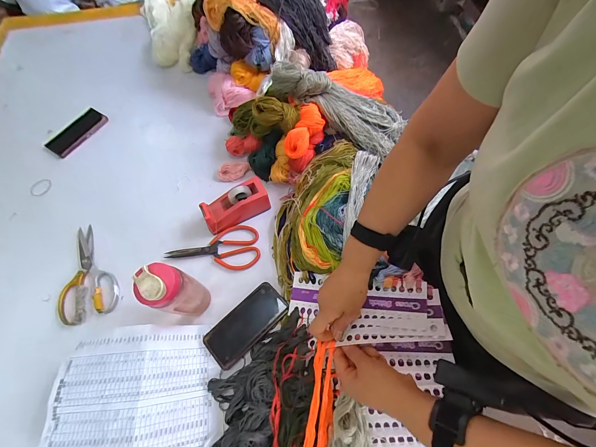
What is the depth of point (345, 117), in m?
0.579
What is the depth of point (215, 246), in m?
0.602
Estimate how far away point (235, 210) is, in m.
0.588
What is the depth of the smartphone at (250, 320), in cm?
53.6
